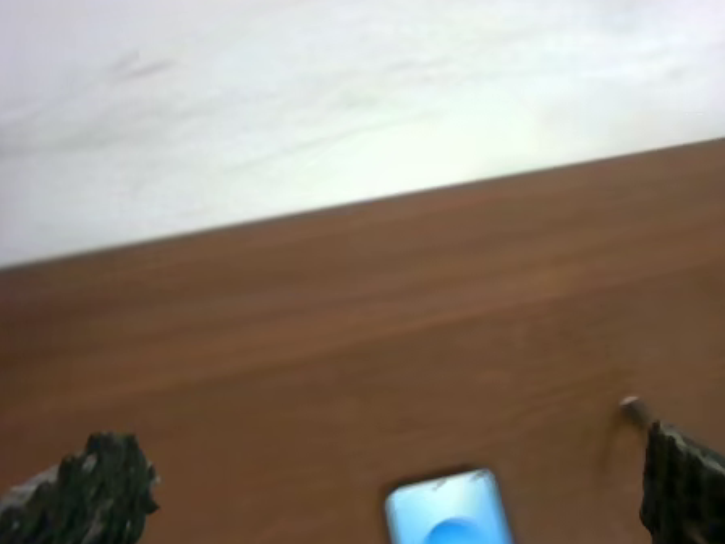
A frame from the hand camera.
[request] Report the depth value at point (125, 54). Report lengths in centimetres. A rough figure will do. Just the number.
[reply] 36
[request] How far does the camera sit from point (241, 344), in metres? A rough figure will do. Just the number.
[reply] 0.44
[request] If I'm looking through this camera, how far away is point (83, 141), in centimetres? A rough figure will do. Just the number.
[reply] 41
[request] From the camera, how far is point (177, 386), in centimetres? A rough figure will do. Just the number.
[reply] 42
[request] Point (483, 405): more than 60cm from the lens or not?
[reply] no
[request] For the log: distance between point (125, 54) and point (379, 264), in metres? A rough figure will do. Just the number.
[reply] 0.25
